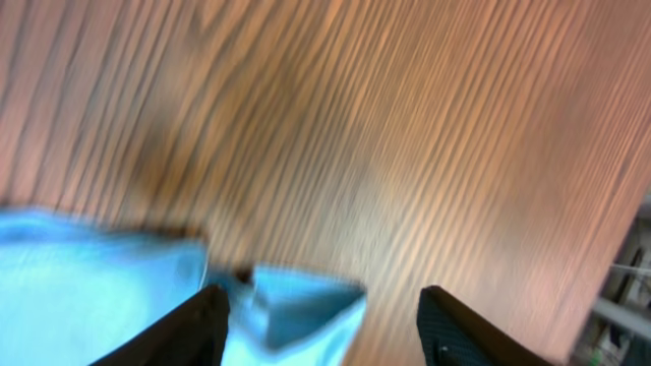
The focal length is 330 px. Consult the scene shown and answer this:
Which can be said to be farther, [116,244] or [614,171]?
[614,171]

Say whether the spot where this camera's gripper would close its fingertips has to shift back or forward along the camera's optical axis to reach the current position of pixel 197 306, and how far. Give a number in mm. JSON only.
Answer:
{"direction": "back", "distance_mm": 19}

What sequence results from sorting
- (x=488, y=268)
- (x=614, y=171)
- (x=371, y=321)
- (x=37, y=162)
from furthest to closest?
(x=614, y=171) > (x=488, y=268) > (x=371, y=321) > (x=37, y=162)

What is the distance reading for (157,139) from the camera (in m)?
0.171

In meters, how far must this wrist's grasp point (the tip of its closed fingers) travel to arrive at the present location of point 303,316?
0.140

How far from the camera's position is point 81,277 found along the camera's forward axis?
0.172 metres

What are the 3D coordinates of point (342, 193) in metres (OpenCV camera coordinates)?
(0.013, 0.008, 0.213)

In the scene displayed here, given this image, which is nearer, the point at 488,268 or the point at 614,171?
the point at 488,268

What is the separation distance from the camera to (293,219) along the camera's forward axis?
0.674ft

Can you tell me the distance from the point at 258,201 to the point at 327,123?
0.062 m

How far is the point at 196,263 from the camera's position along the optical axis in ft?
0.626

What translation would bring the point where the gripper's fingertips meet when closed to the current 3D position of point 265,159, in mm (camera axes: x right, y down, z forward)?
(-33, -48, 97)

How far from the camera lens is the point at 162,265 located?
18.3 cm

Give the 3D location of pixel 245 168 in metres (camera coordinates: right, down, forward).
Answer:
(-0.044, -0.008, 0.189)

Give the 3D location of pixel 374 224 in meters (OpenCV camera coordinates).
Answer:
(0.036, 0.029, 0.225)

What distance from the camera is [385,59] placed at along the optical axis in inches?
8.02

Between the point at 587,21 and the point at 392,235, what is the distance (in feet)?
0.735

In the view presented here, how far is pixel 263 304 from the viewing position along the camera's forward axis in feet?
0.692

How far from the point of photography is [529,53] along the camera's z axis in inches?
9.43

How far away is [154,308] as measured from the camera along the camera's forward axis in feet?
0.605

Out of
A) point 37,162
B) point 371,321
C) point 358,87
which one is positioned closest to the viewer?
point 37,162

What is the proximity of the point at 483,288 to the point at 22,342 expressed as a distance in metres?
0.307

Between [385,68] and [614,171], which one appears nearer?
[385,68]

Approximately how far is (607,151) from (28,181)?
0.417 m

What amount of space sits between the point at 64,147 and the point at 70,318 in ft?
0.301

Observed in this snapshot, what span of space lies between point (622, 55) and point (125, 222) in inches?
15.22

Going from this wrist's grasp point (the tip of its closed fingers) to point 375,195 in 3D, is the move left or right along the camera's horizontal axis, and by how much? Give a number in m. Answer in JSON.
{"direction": "right", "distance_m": 0.036}
